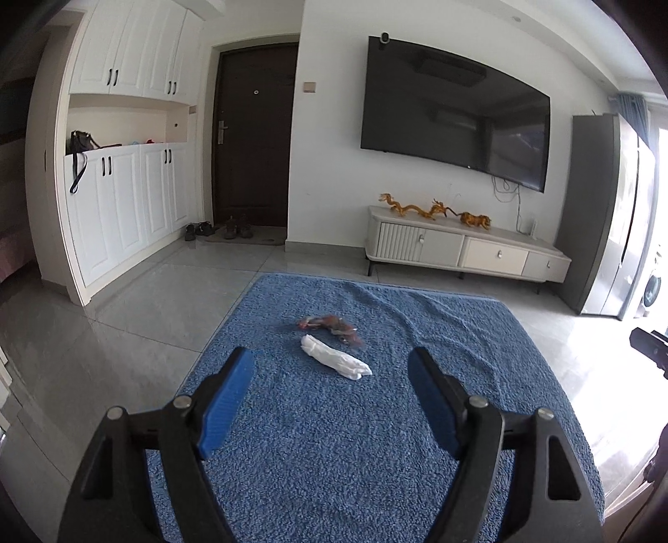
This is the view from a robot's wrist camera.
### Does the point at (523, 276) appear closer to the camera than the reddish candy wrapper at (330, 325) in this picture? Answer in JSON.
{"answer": false}

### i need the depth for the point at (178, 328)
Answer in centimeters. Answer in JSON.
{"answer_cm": 107.5}

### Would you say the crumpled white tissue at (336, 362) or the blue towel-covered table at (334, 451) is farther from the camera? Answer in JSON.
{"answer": "crumpled white tissue"}

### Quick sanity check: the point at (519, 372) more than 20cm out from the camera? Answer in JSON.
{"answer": true}

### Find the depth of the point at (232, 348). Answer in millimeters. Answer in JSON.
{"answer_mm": 358}

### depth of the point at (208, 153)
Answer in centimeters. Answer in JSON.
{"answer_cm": 213.0}

